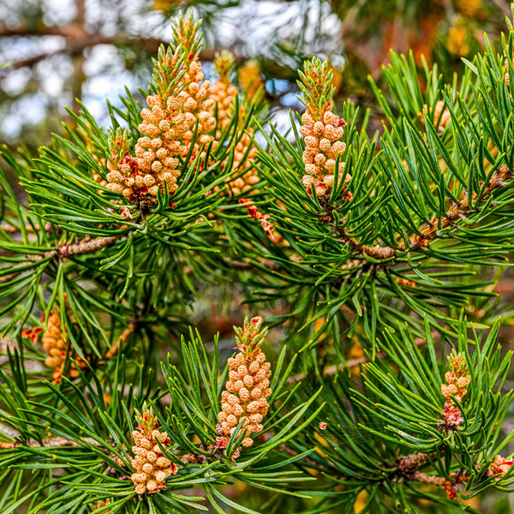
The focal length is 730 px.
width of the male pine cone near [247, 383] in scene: 1.5 centimeters.
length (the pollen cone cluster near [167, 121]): 6.4 centimeters.
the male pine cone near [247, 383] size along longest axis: 4.2 centimeters.
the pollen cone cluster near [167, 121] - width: 2.8 centimeters.
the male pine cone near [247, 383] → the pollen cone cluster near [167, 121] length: 9.2 centimeters.
